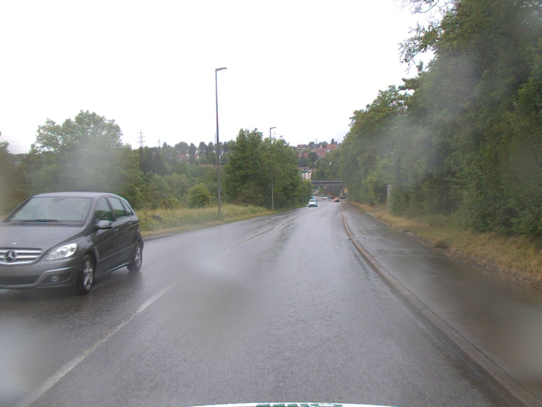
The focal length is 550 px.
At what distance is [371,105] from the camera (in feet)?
230

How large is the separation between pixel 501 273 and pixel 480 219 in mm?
4275

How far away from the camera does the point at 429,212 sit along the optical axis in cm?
2414

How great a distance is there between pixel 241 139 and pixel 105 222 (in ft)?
190

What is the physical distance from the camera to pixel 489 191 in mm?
13628

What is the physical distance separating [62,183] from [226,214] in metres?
24.8

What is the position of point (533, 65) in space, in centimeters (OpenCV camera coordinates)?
(524, -261, 1090)

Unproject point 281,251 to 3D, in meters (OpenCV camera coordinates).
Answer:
(0.31, 1.33, 15.80)

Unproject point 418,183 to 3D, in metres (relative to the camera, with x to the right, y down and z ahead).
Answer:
(6.92, -0.89, 25.76)

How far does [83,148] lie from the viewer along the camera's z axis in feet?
201

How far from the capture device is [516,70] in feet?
38.3

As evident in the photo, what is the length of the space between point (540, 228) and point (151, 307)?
7404 mm

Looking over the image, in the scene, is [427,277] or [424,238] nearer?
[427,277]

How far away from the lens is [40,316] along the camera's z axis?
28.5 ft

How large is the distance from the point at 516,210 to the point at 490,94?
2.62 m

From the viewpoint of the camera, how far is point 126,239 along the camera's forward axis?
10.4 m

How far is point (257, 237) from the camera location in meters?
22.0

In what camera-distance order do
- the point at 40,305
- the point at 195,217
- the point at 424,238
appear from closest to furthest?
the point at 40,305 < the point at 424,238 < the point at 195,217

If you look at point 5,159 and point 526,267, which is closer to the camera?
point 526,267

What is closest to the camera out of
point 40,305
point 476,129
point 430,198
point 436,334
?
point 436,334

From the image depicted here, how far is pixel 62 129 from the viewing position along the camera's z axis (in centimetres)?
5984

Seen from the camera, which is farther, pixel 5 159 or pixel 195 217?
pixel 5 159

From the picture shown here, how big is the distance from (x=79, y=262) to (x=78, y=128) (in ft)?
182
